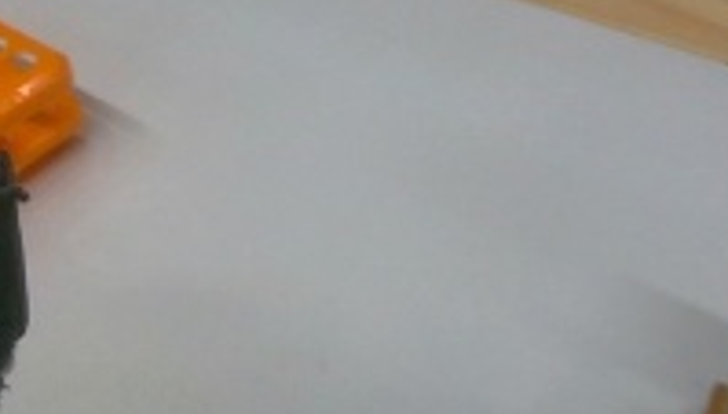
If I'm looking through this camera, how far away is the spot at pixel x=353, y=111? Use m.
0.376 m
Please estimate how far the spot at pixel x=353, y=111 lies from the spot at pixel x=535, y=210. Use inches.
4.0 in
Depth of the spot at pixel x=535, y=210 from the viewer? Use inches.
12.9 in
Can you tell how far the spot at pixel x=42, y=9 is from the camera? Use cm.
45.5 cm
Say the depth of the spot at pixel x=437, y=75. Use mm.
392 mm
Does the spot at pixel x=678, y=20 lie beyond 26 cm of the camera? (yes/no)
Yes
